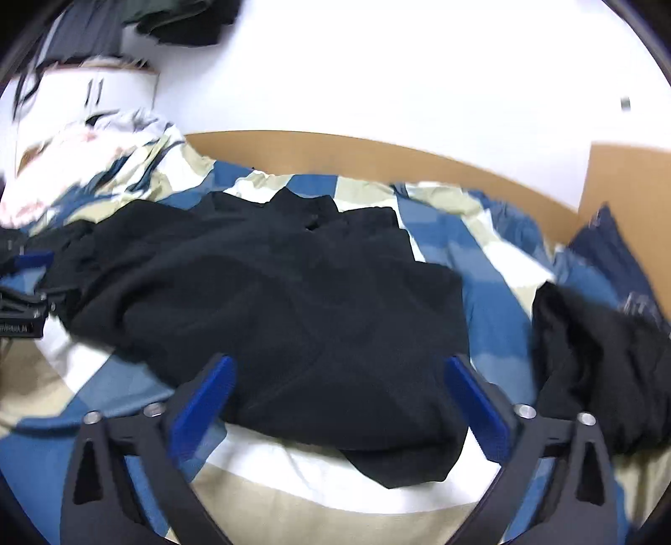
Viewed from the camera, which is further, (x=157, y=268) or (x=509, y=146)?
(x=509, y=146)

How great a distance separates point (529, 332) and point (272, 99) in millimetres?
1114

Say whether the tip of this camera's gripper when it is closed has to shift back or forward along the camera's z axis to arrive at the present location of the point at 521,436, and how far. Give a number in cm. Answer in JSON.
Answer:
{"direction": "back", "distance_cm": 8.1}

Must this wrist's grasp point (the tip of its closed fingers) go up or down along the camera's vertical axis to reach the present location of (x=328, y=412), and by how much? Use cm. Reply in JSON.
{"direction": "down", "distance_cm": 3.1}

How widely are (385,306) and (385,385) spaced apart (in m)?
0.079

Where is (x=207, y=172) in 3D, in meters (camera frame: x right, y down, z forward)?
(-0.451, -0.375, 0.753)

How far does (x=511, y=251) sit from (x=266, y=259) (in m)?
0.476

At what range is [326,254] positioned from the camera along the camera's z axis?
0.772 ft

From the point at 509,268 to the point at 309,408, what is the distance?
43.7cm

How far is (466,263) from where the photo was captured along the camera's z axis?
15.64 inches

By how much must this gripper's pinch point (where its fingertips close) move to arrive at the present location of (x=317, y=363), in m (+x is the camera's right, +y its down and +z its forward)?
(-0.013, 0.010, 0.011)

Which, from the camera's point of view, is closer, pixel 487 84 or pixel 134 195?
pixel 134 195

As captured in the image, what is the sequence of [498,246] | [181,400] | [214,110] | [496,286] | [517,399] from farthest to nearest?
1. [214,110]
2. [498,246]
3. [496,286]
4. [517,399]
5. [181,400]

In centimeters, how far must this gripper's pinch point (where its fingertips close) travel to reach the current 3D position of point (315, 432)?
4.5

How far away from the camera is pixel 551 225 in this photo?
0.762 m

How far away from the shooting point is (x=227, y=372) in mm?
96

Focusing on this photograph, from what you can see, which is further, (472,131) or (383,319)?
(472,131)

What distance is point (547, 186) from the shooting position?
2.378 ft

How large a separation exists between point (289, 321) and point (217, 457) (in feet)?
0.319

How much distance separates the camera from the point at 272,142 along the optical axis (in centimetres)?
89.9

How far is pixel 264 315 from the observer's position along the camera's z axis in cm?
15.5

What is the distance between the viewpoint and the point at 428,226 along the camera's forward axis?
591 millimetres

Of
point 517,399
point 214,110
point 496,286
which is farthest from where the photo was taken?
point 214,110

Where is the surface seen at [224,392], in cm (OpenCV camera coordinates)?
(-4.7, 4.6, 9.3)

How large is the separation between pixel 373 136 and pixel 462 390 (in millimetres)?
949

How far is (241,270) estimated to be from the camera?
0.589ft

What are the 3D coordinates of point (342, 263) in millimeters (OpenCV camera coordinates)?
(3, -16, 231)
